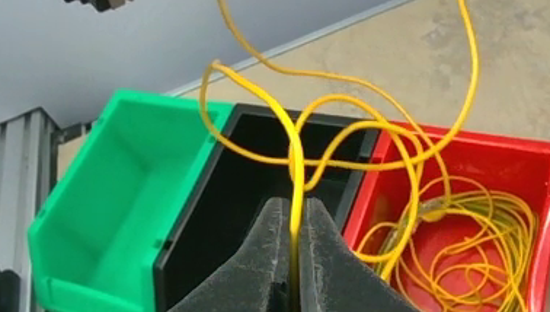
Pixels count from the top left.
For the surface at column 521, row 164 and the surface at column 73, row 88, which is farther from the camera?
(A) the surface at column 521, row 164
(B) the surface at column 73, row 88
B

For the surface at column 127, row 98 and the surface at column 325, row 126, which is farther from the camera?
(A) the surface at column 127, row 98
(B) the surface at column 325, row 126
A

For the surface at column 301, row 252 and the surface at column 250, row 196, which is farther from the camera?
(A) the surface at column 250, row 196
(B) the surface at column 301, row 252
A

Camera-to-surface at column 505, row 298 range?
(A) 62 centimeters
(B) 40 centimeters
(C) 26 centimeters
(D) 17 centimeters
B

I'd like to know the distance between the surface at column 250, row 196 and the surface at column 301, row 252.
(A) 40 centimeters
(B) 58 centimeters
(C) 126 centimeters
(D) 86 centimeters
A

